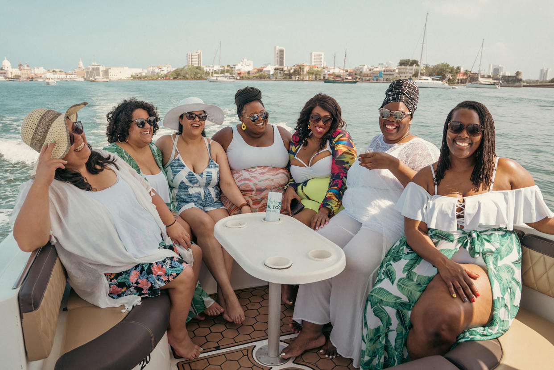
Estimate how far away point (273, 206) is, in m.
2.064
